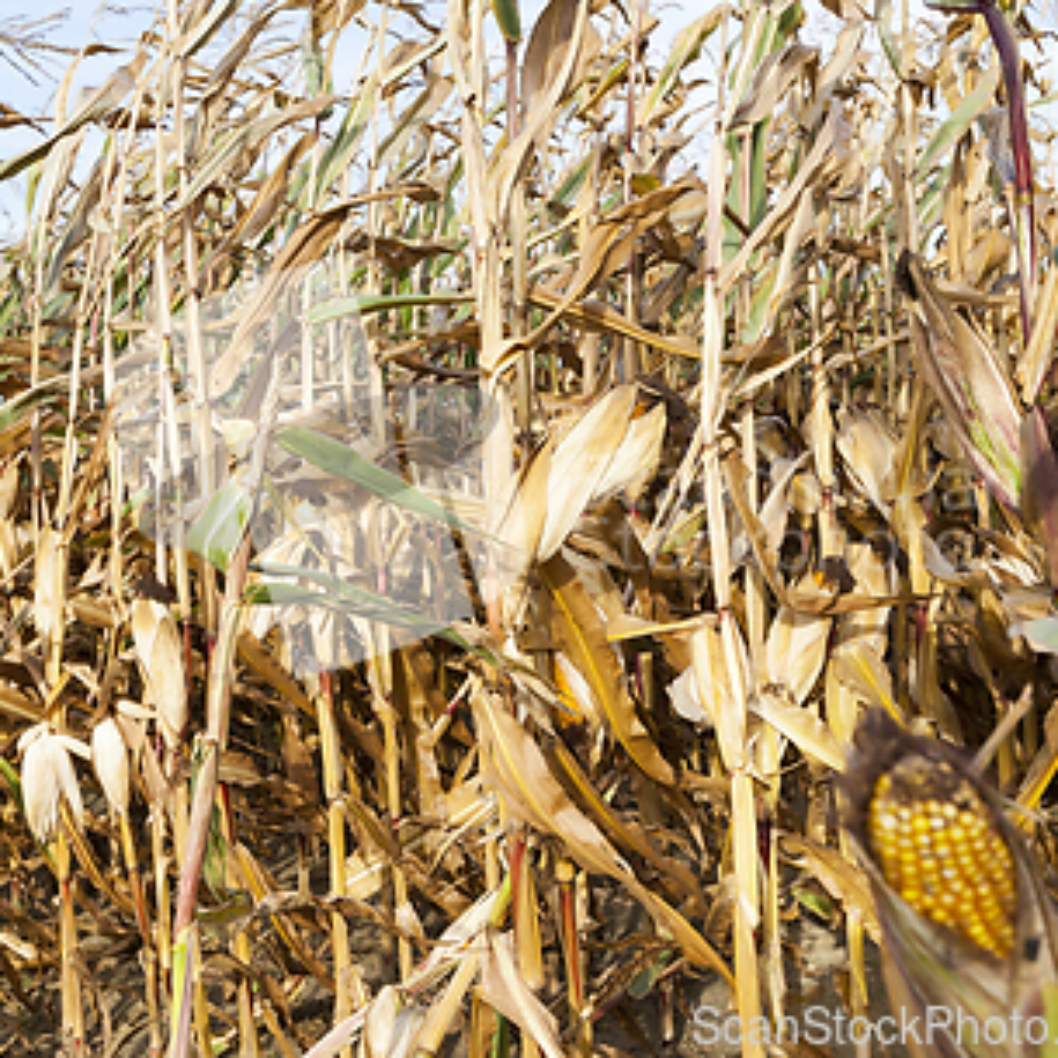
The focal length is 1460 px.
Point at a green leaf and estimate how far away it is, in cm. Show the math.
Position in the image: (376, 303)
Opposite edges: (306, 310), (470, 296)
Size in the image = √((470 - 306)² + (310 - 296)²) = 165 px
Real size ≈ 16.5 cm
Depth = focal length · real size / size in the image = 1460 · 16.5 / 165 = 146.0 cm
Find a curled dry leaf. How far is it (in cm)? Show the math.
Position in the image: (161, 664)
Opposite edges: (147, 601), (178, 737)
Size in the image = √((178 - 147)² + (737 - 601)²) = 139 px
Real size ≈ 15.5 cm
Depth = focal length · real size / size in the image = 1460 · 15.5 / 139 = 162.8 cm
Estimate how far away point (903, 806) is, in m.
0.864
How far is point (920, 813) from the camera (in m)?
0.860
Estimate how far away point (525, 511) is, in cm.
136.5
